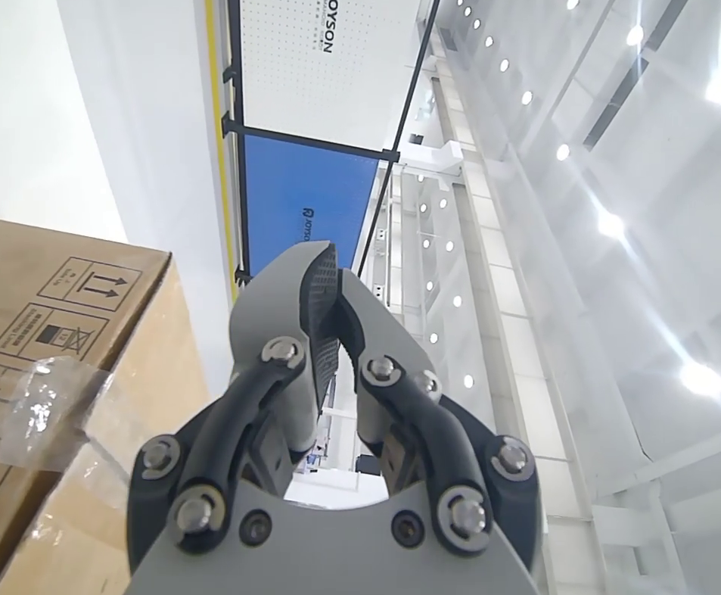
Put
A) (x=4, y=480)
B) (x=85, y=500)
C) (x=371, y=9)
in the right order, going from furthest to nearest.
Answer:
(x=371, y=9)
(x=85, y=500)
(x=4, y=480)

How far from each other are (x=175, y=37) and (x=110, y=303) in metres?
1.843

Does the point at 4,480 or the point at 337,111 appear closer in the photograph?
the point at 4,480

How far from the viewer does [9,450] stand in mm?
125

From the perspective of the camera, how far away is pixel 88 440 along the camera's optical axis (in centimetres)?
15.3

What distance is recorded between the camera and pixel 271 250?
2.994 m

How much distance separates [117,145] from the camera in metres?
1.236

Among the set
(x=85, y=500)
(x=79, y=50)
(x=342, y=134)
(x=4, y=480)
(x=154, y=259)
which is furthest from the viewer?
(x=342, y=134)

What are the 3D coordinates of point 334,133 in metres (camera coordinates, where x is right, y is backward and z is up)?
(-0.156, -2.189, 1.025)

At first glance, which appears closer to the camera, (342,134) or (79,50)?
(79,50)

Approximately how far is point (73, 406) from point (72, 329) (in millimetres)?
37

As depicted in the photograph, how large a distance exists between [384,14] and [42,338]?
2130mm

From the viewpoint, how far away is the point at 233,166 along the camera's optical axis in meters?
2.500

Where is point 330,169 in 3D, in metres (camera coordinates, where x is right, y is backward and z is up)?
(-0.199, -2.378, 0.865)

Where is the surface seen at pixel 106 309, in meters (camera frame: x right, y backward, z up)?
(-0.129, -0.173, -0.006)

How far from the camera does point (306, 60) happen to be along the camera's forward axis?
1889 millimetres

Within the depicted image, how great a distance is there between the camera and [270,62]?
191.0cm

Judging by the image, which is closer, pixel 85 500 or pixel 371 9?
pixel 85 500

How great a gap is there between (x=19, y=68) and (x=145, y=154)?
1433 mm

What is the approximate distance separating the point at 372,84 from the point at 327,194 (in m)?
0.795

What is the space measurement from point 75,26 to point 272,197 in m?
1.708

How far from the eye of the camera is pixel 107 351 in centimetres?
16.2

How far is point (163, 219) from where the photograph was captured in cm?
171.5
